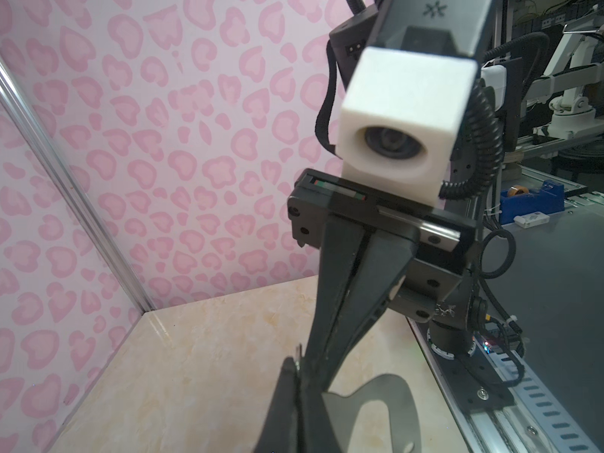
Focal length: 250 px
Q1. Okay, pixel x=533, y=273 versus pixel x=456, y=238: which one's closer to the camera? Reply in plain English.
A1. Of pixel x=456, y=238 and pixel x=533, y=273, the one nearer the lens is pixel x=456, y=238.

Q2. Range to pixel x=110, y=207? Reply in plain English.
A2. The distance between the camera and pixel x=110, y=207 comes out to 26 in.

Q3. Compared with pixel x=174, y=283, is pixel x=23, y=34 farther from the camera?
A3. no

Q4. From the camera, how far is pixel x=5, y=157? Reply in plain English.
A4. By my estimate, pixel x=5, y=157 is 20 in from the camera.

Q5. i need the depth for pixel x=93, y=79
Reply in plain English.
A5. Pixel x=93, y=79 is at a depth of 22 in.

